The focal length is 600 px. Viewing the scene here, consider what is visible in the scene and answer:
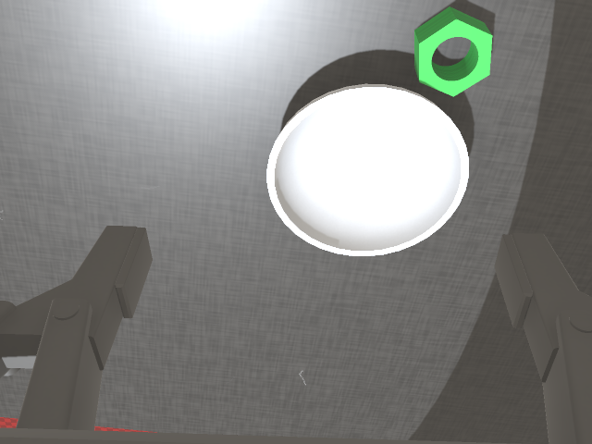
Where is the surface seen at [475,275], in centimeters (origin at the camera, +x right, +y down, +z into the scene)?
(9.0, 2.7, 29.9)

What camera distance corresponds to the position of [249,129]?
0.830 feet

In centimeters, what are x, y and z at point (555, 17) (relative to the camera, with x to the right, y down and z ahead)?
(9.6, -7.5, 22.1)

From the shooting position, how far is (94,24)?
0.227 meters

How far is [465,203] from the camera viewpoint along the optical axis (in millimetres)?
273

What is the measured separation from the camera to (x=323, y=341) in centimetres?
33.2

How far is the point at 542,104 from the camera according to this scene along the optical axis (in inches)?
9.53

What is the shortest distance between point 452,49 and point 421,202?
0.065 meters

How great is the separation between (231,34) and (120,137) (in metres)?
0.068

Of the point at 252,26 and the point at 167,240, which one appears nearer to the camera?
the point at 252,26

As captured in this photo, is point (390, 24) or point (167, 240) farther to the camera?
point (167, 240)

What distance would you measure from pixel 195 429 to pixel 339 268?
0.165 metres

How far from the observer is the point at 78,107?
0.817 feet

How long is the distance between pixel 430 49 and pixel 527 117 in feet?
0.193

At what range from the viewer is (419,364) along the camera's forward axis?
0.342m

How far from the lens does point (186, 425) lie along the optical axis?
0.385 metres

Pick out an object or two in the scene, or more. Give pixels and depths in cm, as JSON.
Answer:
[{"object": "bowl", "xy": [367, 170], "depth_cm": 25.9}, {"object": "nut", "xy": [464, 67], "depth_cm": 22.6}]
